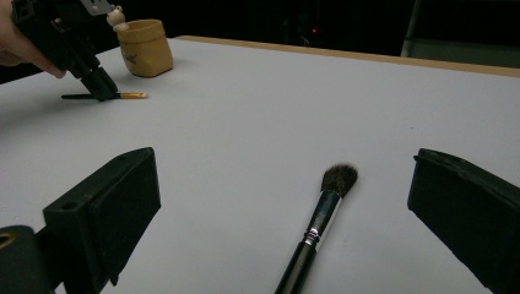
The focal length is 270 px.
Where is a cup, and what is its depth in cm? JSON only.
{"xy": [144, 42], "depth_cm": 41.8}
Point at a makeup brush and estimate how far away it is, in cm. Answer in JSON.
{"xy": [340, 177], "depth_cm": 19.5}
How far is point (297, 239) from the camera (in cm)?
17.3
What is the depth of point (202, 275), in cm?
15.8
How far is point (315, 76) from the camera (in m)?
0.392
